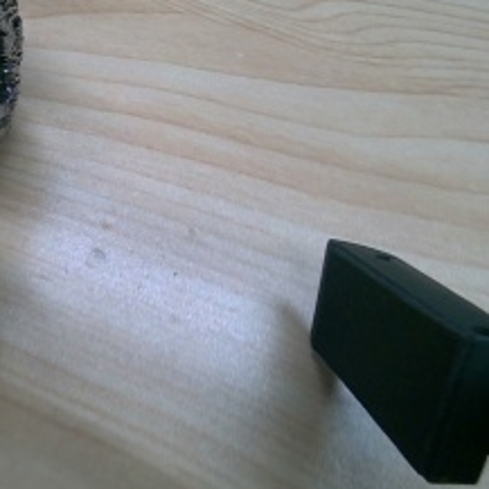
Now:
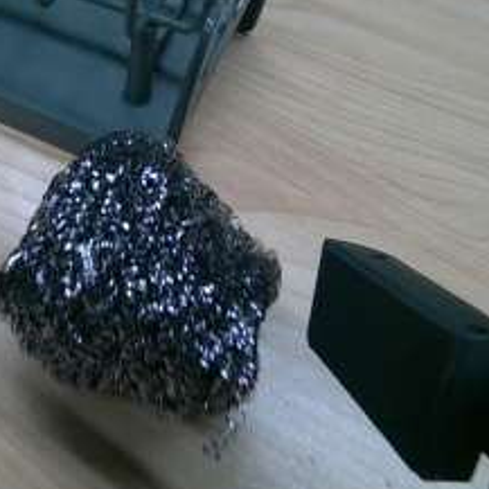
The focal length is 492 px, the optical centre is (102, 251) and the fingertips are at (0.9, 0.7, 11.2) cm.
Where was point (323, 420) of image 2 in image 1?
[137, 188]
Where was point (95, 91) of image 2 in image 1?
out of view
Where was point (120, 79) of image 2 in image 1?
out of view
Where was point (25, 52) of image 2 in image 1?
out of view
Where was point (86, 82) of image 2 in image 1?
out of view
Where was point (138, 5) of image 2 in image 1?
out of view
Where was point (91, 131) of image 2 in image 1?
out of view
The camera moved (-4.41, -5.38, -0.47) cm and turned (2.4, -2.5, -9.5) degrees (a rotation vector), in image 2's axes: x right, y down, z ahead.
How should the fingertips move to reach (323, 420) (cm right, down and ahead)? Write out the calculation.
Match in image 1: (137, 188)
Lens distortion: small
Corrected for the turn = (137, 188) rotated by (-2.4, 2.5, 9.5) degrees = (167, 217)
Shift in y = 217 − 420 = -203 px
Pixels from centre = 217 − 251 = -34 px
Depth = (focal length × move down − pixels from centre × move ahead) / shift = (492 × (-5.38) − (-34) × (-0.47)) / (-203) = (-2646.96 − 15.98) / (-203) = -2662.94 / (-203) = 13.1 cm
Right of the camera = (x − centre x) × depth / focal length = (323 − 102) × 13.1 / 492 = 5.9 cm
Down from the camera = (y − centre y) × depth / focal length = (420 − 251) × 13.1 / 492 = 4.5 cm
From the fingertips = (right, down, depth) − fingertips = (5.9, 4.5, 13.1) − (0.9, 0.7, 11.2) = (5.0, 3.8, 1.9) cm
Between the fingers? no
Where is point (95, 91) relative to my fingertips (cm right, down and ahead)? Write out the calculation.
Match in image 1: out of view, so can't triangulate
Depth ≈ 15.8 cm
Right of the camera = (x − centre x) × depth / focal length = (95 − 102) × 15.8 / 492 = -0.2 cm
Down from the camera = (y − centre y) × depth / focal length = (91 − 251) × 15.8 / 492 = -5.1 cm
From the fingertips = (right, down, depth) − fingertips = (-0.2, -5.1, 15.8) − (0.9, 0.7, 11.2) = (-1.1, -5.8, 4.6) cm
Between the fingers? no
